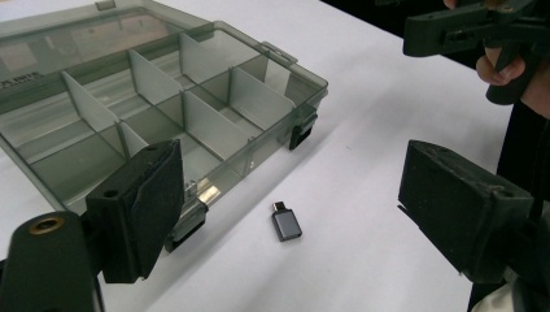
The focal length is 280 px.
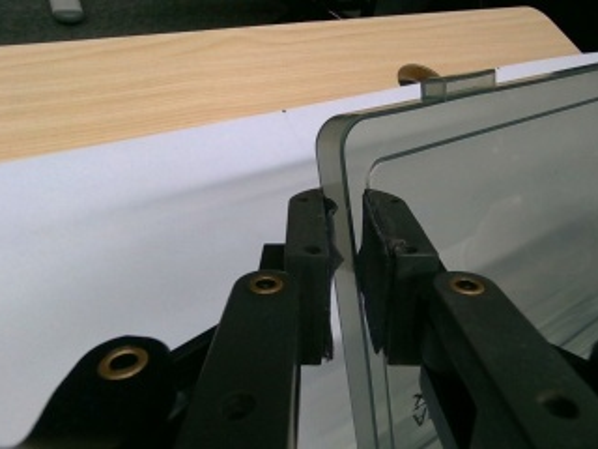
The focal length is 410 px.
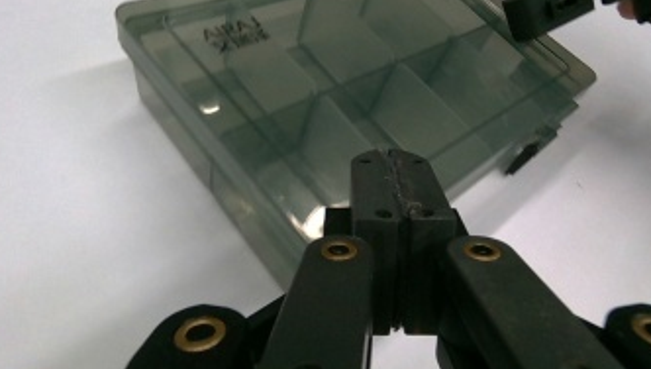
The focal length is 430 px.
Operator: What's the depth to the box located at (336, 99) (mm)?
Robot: 190 millimeters
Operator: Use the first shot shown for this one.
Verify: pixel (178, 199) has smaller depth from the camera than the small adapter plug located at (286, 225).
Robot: yes
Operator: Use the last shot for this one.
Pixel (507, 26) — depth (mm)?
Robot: 244 millimeters
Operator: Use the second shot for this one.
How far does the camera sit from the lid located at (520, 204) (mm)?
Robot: 162 millimeters
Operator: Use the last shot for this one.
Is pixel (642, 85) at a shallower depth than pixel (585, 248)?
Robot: no
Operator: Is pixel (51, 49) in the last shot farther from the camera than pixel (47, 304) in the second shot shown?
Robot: yes
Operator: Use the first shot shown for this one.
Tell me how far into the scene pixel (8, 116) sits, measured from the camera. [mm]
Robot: 193 millimeters
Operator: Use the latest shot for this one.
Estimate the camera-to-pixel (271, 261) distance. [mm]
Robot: 167 millimeters
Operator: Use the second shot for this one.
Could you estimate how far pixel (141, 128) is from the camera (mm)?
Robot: 244 millimeters
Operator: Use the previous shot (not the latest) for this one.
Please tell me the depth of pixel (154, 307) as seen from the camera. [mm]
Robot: 179 millimeters
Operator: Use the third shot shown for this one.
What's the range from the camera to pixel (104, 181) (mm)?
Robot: 180 millimeters
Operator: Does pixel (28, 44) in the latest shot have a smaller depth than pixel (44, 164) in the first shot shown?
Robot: no
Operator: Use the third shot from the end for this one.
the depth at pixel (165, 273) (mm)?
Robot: 156 millimeters
